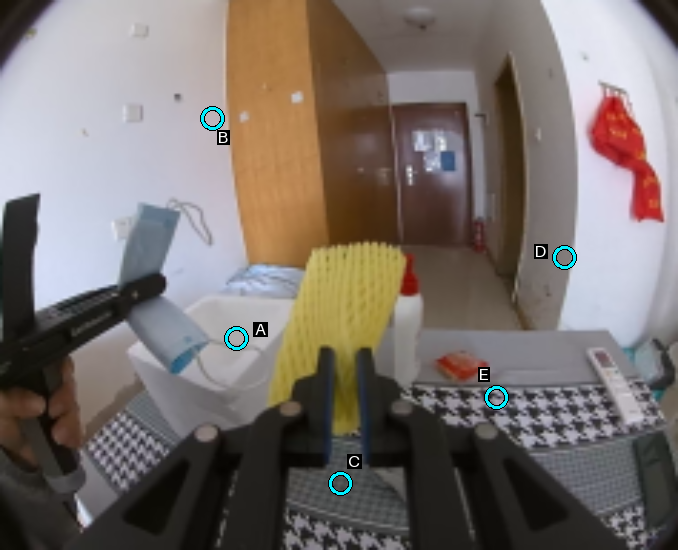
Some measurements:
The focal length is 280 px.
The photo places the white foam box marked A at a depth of 38.0 cm.
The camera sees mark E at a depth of 33.0 cm.
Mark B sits 129.3 cm from the camera.
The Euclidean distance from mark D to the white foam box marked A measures 144.4 cm.
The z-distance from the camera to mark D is 103.0 cm.
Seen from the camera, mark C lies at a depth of 24.8 cm.
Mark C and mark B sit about 172.1 cm from each other.
